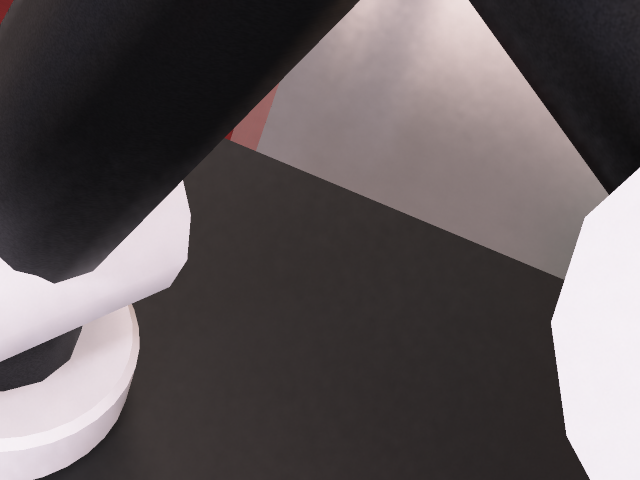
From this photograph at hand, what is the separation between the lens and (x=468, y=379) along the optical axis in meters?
0.619

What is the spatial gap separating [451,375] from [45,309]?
0.870 feet

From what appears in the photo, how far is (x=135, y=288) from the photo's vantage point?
468mm

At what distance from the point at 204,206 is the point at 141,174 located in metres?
0.303

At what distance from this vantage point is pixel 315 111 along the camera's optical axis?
6.315 feet

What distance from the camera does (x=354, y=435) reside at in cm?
56.7

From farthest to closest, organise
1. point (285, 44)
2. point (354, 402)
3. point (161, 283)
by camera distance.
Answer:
point (354, 402) > point (161, 283) > point (285, 44)

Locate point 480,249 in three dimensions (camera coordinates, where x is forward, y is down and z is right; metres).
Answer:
(0.702, 0.006, 0.103)

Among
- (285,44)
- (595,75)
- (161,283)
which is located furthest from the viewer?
(161,283)

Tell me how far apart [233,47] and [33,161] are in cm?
9.6

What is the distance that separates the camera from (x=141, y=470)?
51.5 centimetres

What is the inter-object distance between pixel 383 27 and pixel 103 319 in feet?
5.714

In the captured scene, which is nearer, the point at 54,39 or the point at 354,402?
the point at 54,39

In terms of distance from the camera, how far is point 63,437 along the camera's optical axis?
0.478 metres

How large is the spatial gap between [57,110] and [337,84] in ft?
5.560

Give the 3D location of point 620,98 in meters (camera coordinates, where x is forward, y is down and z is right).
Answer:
(0.196, -0.025, 0.054)

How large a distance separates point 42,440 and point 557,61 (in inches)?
13.25

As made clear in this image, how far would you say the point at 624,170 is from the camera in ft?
0.669

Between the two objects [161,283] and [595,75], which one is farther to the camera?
[161,283]

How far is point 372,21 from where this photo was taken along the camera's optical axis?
7.192 feet

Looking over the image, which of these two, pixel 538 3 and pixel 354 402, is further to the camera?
pixel 354 402

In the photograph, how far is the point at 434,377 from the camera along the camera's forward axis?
61.2cm

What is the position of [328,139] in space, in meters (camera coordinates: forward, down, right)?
(1.880, -0.172, 0.015)
